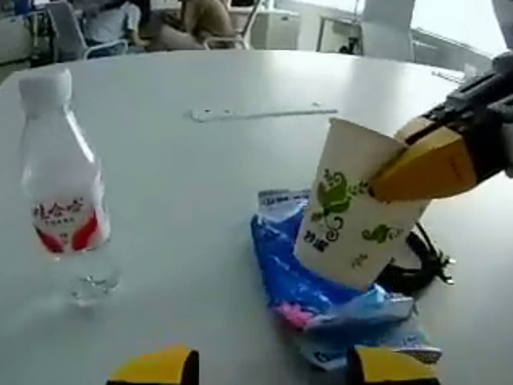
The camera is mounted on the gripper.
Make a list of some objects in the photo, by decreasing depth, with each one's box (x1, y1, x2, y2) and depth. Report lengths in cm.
gray mesh chair: [45, 2, 128, 61]; 177.3 cm
black cable: [377, 223, 453, 296]; 30.0 cm
blue plastic package: [251, 189, 426, 370]; 21.5 cm
clear plastic bottle: [19, 68, 120, 306]; 16.7 cm

